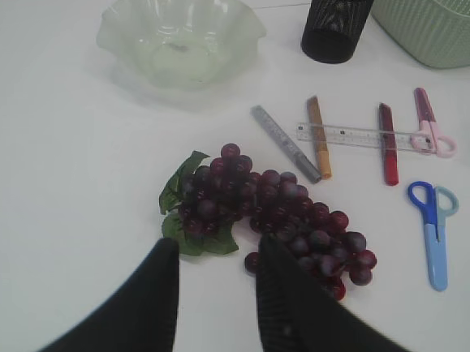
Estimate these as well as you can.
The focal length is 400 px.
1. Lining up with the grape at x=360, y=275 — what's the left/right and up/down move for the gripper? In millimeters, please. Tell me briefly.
Approximately 125 mm right and 142 mm down.
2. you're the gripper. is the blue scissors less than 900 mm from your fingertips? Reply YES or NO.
YES
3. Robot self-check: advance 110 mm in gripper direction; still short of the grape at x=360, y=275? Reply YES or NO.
YES
